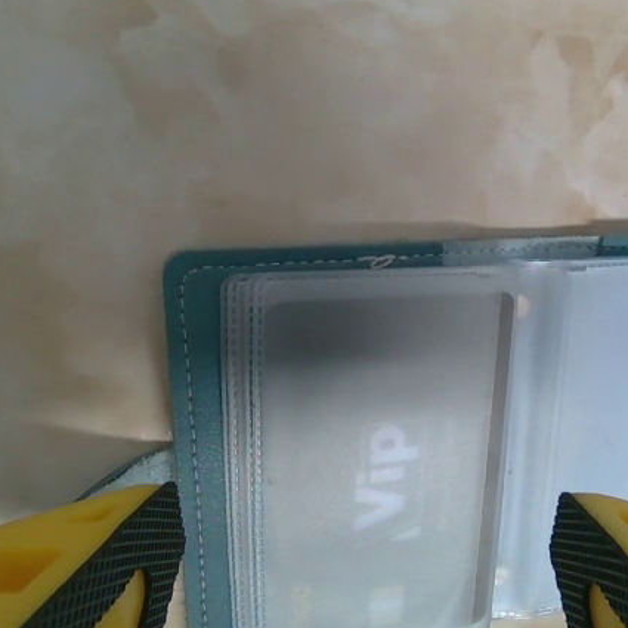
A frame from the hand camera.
Measured only along the gripper's pointing direction, how far away from the fingertips is the grey credit card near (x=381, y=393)? Roughly is fine. Tell me briefly.
About 3 cm.
